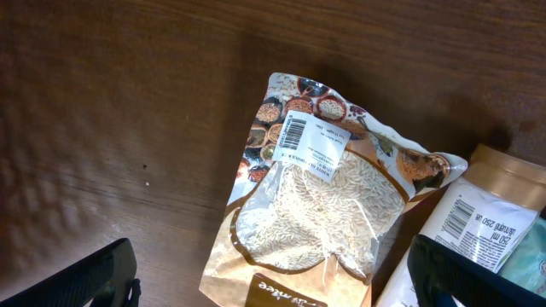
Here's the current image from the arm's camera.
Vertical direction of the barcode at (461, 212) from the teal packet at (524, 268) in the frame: up
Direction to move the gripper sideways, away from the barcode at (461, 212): left.
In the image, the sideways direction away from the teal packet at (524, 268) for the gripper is left.
